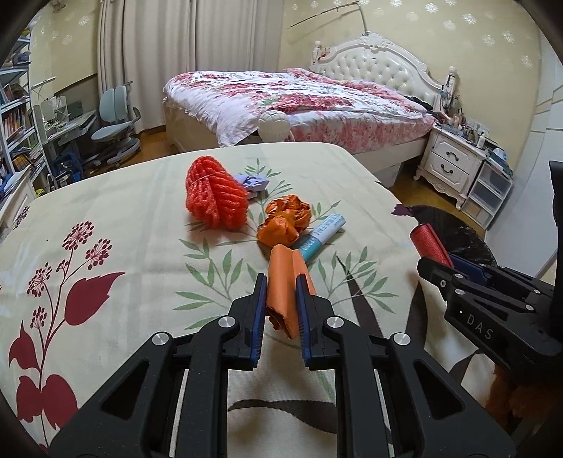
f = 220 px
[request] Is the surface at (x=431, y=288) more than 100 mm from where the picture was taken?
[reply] yes
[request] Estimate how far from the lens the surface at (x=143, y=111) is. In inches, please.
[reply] 79.4 in
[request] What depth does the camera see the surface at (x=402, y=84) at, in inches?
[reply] 65.3 in
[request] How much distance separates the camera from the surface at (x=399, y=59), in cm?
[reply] 153.3 cm
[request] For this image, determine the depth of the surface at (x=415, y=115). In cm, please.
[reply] 117.9 cm
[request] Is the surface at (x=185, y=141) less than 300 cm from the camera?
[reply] yes
